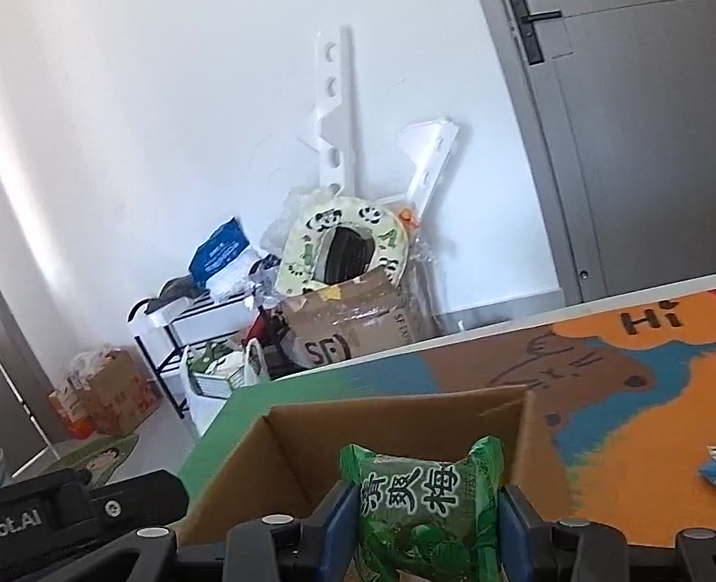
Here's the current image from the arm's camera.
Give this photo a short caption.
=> Gripper holding a green snack packet
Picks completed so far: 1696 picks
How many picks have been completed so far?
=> So far, 1696 picks have been completed.
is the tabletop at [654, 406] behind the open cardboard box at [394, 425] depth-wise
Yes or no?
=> Yes
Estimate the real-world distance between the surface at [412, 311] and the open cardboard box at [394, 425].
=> About 152.2 cm
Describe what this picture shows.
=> A robot gripper holds a shiny green packet with Chinese writing in front of an open cardboard box on a colourfully painted table, with a cluttered rack, more boxes and a grey door in the room behind.
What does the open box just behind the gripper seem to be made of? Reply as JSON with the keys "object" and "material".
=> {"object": "open box", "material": "cardboard"}
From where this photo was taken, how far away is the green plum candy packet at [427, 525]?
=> About 11.8 cm
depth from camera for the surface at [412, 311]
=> About 179.8 cm
